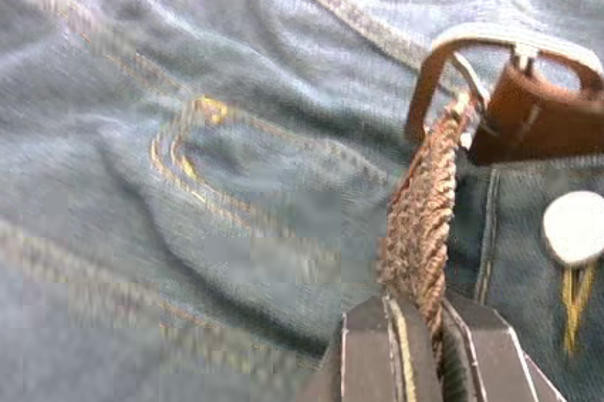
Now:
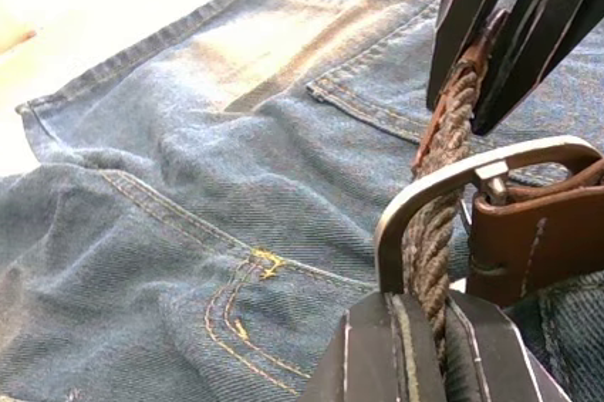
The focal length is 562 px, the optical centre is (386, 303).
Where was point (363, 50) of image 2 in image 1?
out of view
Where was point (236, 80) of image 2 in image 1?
out of view
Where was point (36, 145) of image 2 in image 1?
out of view
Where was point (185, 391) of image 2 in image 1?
[105, 210]
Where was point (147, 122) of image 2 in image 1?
out of view
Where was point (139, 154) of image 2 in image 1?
out of view
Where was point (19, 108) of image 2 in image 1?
out of view
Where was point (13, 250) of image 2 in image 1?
out of view
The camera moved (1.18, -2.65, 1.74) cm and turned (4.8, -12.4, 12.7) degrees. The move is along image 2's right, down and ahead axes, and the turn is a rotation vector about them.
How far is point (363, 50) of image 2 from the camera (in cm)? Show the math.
Same point in image 1: out of view, so can't triangulate
Depth by eye: about 29.1 cm
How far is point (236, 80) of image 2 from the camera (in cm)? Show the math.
Same point in image 1: out of view, so can't triangulate
Depth by eye: about 33.5 cm
